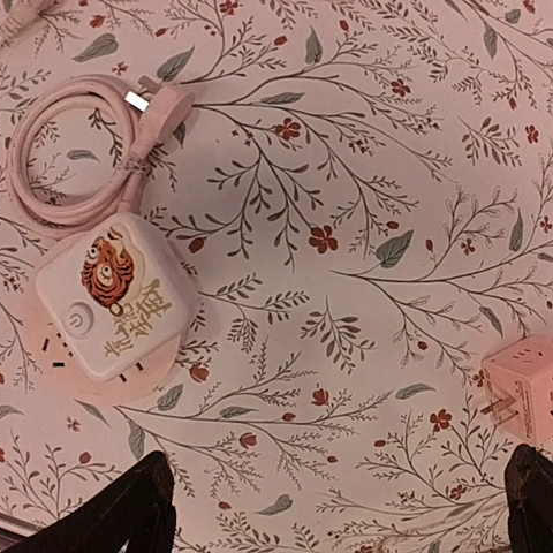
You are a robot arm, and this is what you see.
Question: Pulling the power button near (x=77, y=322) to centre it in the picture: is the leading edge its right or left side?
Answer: Right.

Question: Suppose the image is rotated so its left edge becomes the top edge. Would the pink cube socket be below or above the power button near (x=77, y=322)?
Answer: Below.

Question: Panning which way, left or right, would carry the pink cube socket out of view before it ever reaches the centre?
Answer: Left.

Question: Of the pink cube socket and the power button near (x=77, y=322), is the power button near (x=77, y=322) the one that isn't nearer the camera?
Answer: No.

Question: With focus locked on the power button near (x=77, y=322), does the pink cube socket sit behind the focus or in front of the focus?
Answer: Behind the focus.

